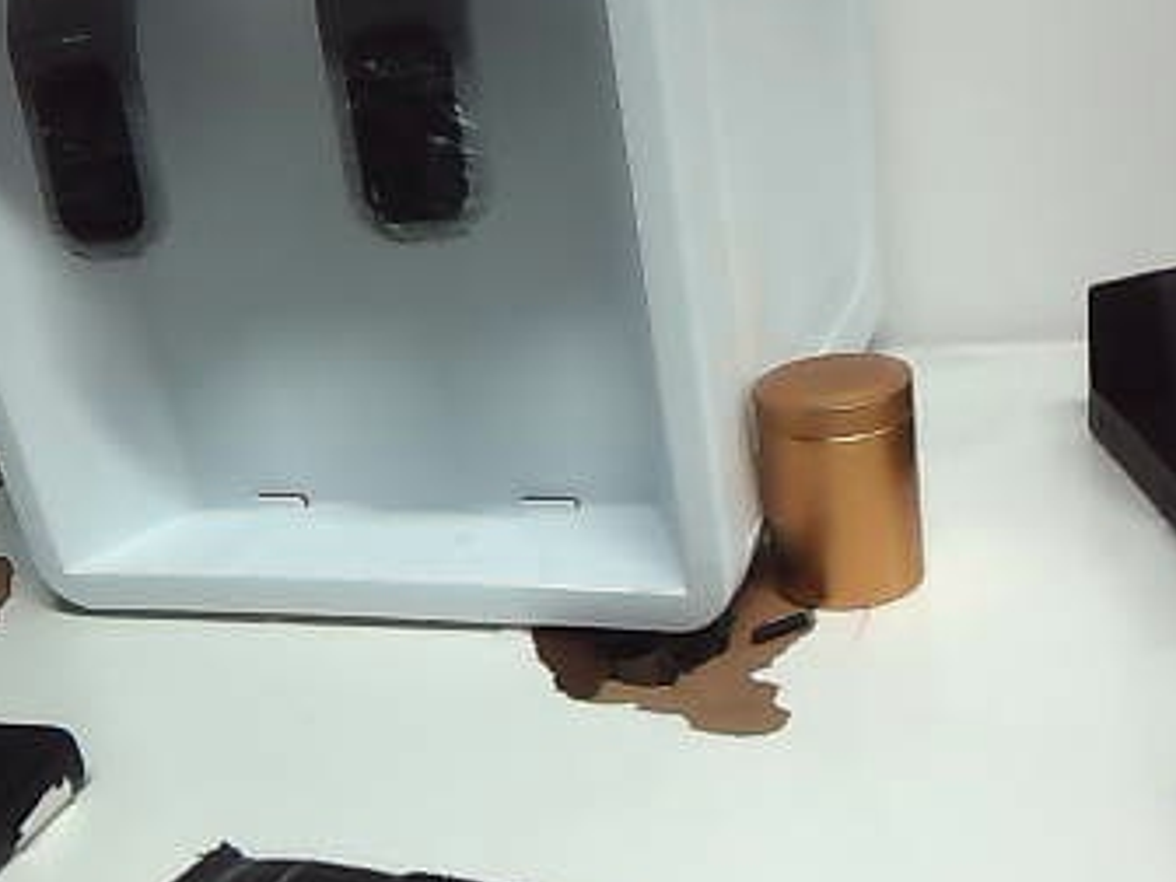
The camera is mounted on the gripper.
What's the copper canister's width?
=> 4 centimetres.
the depth at the copper canister?
=> 45 centimetres.
Give the true size of the copper canister along its longest axis.
=> 7 centimetres.
